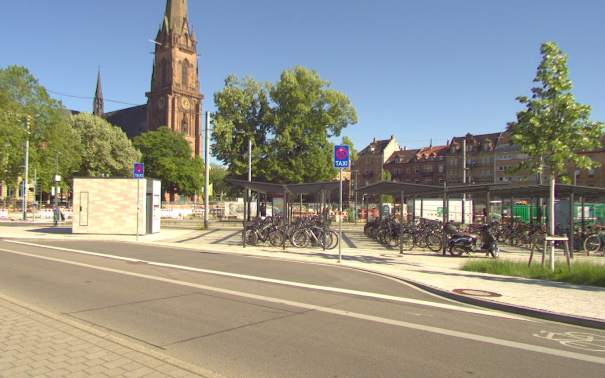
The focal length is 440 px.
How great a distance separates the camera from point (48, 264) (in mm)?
10912

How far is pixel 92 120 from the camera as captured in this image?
7071cm

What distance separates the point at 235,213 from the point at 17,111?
1401 inches

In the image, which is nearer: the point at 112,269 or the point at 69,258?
the point at 112,269

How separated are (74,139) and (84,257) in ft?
206

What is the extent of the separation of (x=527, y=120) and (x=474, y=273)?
4385 millimetres

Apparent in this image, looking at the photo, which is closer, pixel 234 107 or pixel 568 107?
pixel 568 107

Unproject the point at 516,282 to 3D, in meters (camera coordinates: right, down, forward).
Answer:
(4.52, 1.94, 10.04)

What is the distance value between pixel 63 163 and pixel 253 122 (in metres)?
28.7

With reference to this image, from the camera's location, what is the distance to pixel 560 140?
11769 millimetres

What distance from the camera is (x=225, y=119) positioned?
68277mm

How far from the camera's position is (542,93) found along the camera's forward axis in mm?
12454

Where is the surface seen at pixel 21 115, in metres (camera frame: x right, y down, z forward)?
(-38.66, -9.90, 57.54)

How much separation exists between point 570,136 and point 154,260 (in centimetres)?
1144

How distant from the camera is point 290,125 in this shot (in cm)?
5931

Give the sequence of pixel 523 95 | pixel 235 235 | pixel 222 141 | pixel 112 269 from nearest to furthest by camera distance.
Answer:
pixel 112 269, pixel 523 95, pixel 235 235, pixel 222 141

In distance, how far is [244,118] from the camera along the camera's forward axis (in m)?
61.9

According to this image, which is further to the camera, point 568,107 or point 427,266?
point 427,266

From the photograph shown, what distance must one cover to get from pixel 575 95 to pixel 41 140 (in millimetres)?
64062

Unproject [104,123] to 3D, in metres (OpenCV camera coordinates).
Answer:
(-32.94, -10.56, 71.06)

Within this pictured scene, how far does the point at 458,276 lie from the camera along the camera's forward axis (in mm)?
10942

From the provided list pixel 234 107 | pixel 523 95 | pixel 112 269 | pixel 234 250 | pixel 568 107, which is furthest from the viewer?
pixel 234 107

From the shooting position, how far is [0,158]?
5583 centimetres
